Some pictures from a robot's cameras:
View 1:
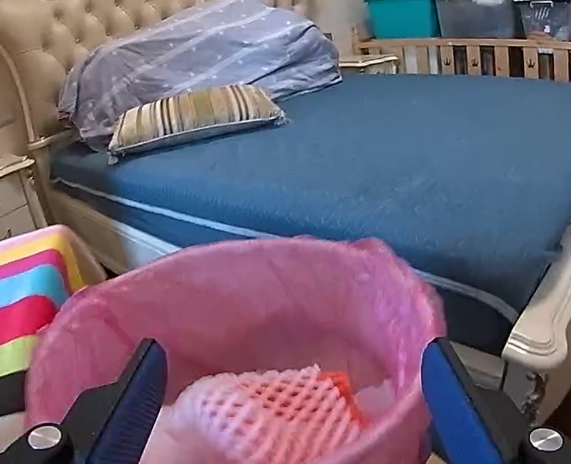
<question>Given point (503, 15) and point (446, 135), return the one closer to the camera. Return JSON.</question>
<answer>{"answer": "point (446, 135)"}</answer>
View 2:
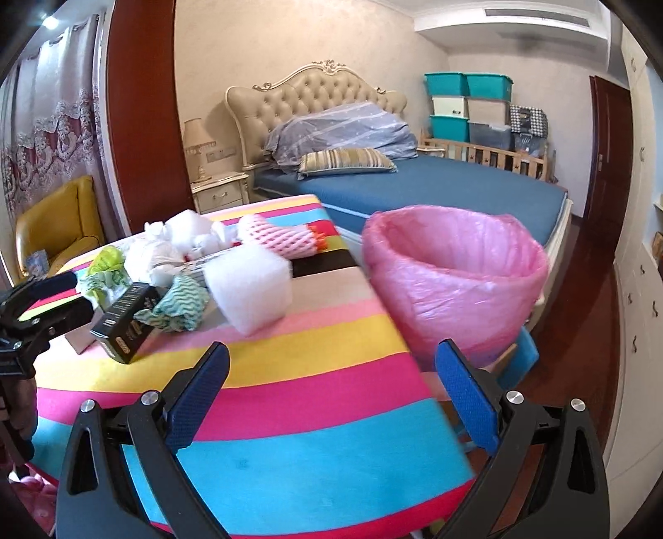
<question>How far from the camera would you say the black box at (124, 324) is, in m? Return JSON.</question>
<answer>{"answer_m": 0.2}</answer>
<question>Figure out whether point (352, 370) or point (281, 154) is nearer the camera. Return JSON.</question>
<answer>{"answer": "point (352, 370)"}</answer>
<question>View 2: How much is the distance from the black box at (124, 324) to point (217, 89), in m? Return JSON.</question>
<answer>{"answer_m": 2.2}</answer>
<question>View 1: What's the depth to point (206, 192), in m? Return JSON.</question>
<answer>{"answer_m": 1.0}</answer>
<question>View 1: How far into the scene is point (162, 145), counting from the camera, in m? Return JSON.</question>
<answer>{"answer_m": 1.4}</answer>
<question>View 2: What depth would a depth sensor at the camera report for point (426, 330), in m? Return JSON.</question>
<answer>{"answer_m": 0.2}</answer>
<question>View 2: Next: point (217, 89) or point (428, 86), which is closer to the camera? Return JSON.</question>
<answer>{"answer": "point (217, 89)"}</answer>
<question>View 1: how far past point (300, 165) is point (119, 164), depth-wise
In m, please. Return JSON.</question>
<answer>{"answer_m": 0.4}</answer>
